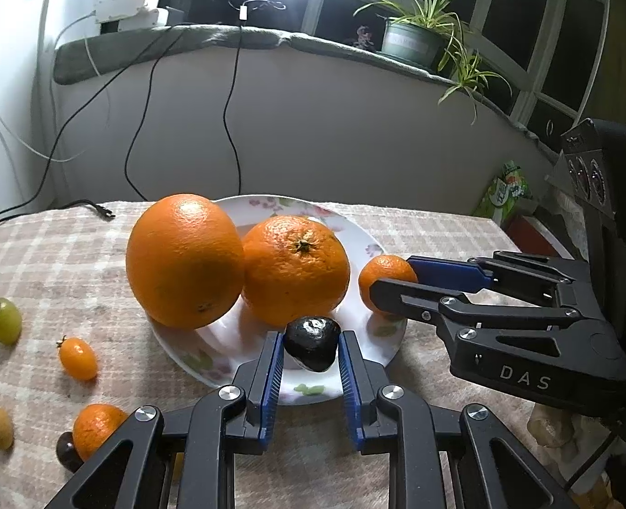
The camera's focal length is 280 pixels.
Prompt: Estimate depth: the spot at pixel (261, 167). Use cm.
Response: Somewhere near 55.8 cm.

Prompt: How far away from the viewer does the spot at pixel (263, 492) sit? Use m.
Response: Depth: 0.105 m.

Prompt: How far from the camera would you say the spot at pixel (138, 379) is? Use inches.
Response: Roughly 5.3 in from the viewpoint.

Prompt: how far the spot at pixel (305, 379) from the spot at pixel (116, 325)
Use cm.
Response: Approximately 13.5 cm.

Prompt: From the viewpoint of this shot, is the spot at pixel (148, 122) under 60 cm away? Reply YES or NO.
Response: YES.

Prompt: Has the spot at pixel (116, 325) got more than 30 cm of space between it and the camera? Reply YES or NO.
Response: NO.

